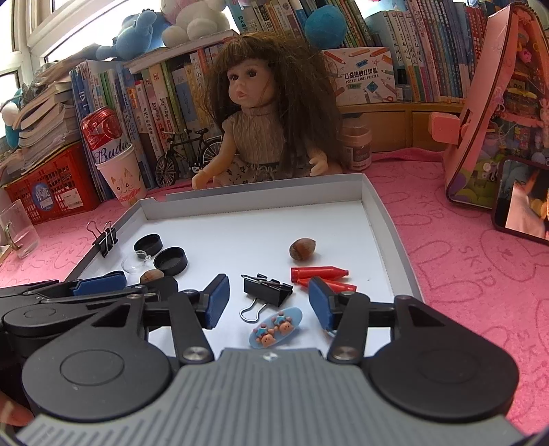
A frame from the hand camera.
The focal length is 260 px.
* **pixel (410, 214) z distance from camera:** 250 millimeters
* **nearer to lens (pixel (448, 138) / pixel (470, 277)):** Pixel (470, 277)
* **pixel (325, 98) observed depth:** 284 millimeters
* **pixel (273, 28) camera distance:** 366 millimeters
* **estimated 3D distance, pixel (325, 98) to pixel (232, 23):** 262 millimeters
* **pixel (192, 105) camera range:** 425 millimeters
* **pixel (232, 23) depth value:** 361 millimeters
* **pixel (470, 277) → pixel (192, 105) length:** 484 millimeters
